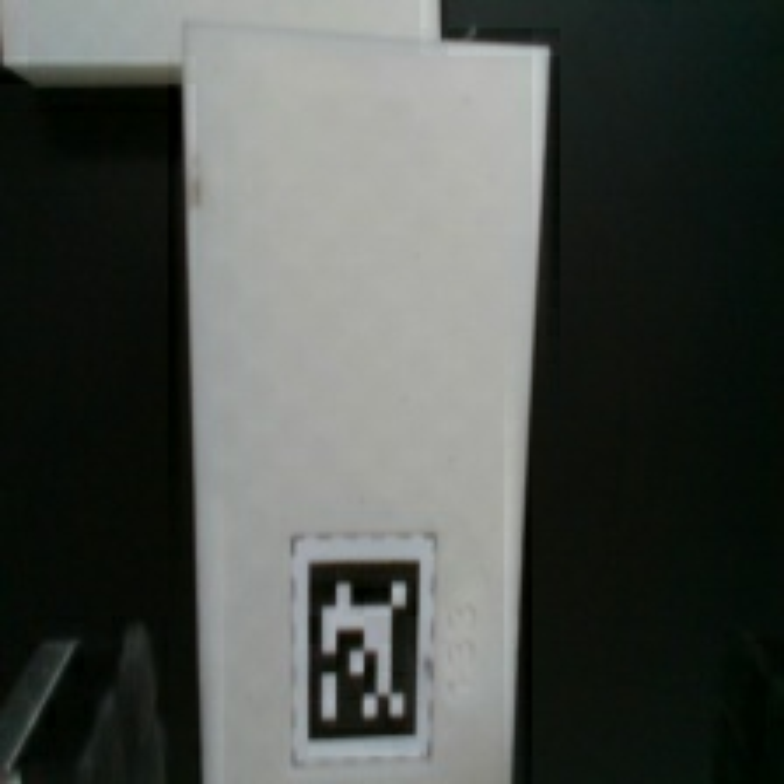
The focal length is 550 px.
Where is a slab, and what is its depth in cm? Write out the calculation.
Position in the image: (369, 351)
Edges: (194, 393), (530, 393)
Apparent span = 530 - 194 = 336 px
True span ~ 5.5 cm
Distance = focal length * true span / apparent span = 550 * 5.5 / 336 = 9.0 cm
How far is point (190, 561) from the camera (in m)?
0.261
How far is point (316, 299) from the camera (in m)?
0.088
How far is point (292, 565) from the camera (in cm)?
9.5
